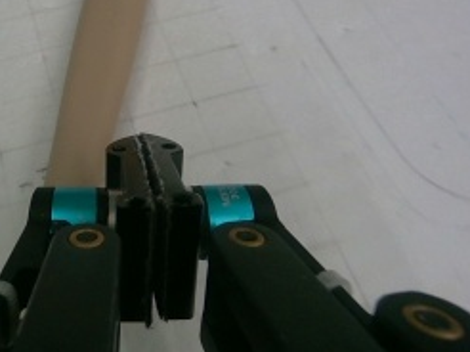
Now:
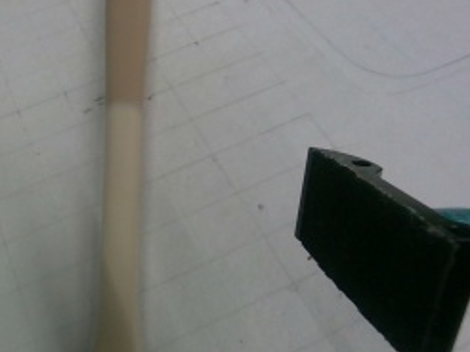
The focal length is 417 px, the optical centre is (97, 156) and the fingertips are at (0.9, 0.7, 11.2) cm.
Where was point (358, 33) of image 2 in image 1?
[425, 122]
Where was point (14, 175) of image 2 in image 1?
out of view
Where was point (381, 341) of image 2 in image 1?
out of view
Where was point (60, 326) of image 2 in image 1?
out of view
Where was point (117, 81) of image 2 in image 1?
[68, 143]
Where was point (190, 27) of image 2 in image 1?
[189, 78]
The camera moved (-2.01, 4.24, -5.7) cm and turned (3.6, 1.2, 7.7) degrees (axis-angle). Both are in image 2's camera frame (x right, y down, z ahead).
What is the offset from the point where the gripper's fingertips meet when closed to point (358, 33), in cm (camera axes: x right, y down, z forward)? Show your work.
Same point in image 1: (425, 122)
Lens distortion: small
With the camera's turn undone = (425, 122) rotated by (-3.6, -1.2, -7.7) degrees = (404, 106)
Shift in y = 106 - 33 = 73 px
Pixels from centre = 106 - 156 = -50 px
Depth = (focal length · move down - pixels from centre · move ahead) / shift = (417 · 4.24 - (-50) · (-5.7)) / 73 = (1768.08 - 285) / 73 = 1483.08 / 73 = 20.3 cm
Right of the camera = (x - centre x) · depth / focal length = (358 - 97) · 20.3 / 417 = 12.7 cm
Down from the camera = (y - centre y) · depth / focal length = (33 - 156) · 20.3 / 417 = -6.0 cm
From the fingertips = (right, down, depth) - fingertips = (12.7, -6.0, 20.3) - (0.9, 0.7, 11.2) = (11.8, -6.7, 9.1) cm
Would closing now pinch that exact spot? no
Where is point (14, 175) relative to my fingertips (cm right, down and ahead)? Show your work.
Same point in image 1: out of view, so can't triangulate
Depth ≈ 18.1 cm
Right of the camera = (x - centre x) · depth / focal length = (14 - 97) · 18.1 / 417 = -3.6 cm
Down from the camera = (y - centre y) · depth / focal length = (175 - 156) · 18.1 / 417 = 0.8 cm
From the fingertips = (right, down, depth) - fingertips = (-3.6, 0.8, 18.1) - (0.9, 0.7, 11.2) = (-4.5, 0.1, 6.9) cm
Would closing now pinch that exact spot? no
